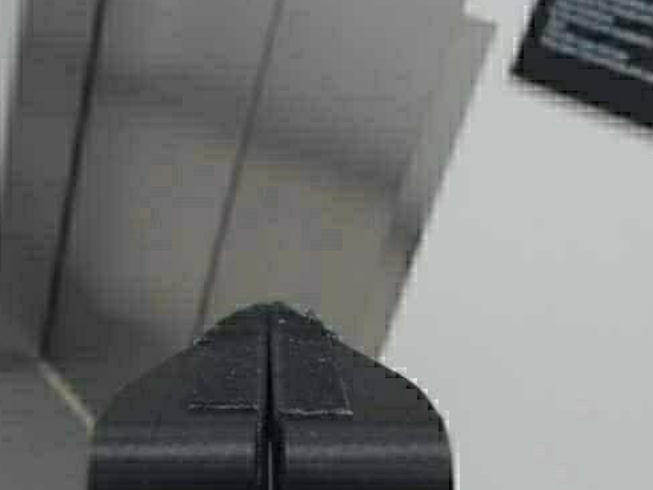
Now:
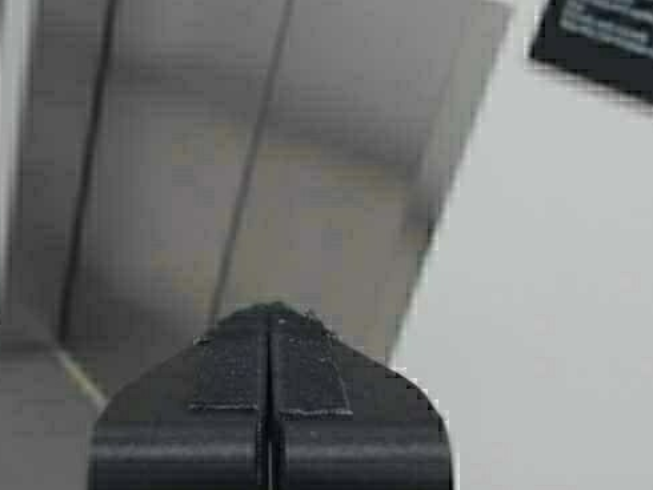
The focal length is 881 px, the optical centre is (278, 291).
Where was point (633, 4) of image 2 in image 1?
[613, 23]
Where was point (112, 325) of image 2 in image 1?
[96, 336]
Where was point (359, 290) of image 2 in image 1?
[343, 303]
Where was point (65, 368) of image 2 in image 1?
[45, 379]
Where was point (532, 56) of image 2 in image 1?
[511, 77]
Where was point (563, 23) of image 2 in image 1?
[542, 40]
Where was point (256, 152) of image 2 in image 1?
[242, 164]
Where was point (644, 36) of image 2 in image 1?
[622, 55]
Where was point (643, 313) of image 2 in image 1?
[623, 327]
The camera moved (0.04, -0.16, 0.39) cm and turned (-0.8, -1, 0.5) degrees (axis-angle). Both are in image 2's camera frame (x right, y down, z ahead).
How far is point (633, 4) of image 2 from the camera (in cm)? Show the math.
Match in image 1: (613, 23)
Lens distortion: small
With the camera's turn undone = (613, 23) rotated by (0.8, 1, -0.5) degrees = (630, 5)
Parallax in x = 630 - 633 = -3 px, too small to triangulate
Estimated depth ≈ 76.2 cm
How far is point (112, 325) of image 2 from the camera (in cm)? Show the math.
Match in image 1: (96, 336)
Lens distortion: small
With the camera's turn undone = (96, 336) rotated by (0.8, 1, -0.5) degrees = (112, 325)
Parallax in x = 112 - 112 = 0 px, too small to triangulate
Estimated depth ≈ 196.2 cm
